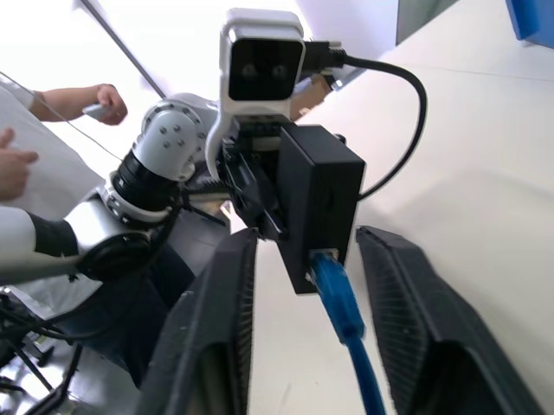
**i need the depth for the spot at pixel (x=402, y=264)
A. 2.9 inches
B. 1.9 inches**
A

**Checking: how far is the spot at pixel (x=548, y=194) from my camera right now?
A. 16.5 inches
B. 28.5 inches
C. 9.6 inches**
C

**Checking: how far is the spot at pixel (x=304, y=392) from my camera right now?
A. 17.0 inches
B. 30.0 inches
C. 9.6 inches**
C

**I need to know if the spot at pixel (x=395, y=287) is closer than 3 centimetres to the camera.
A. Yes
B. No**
B

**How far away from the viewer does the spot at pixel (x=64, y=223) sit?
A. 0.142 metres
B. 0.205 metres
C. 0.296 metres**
C

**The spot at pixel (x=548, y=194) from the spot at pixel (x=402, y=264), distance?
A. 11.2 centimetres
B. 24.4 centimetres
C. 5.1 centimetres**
B

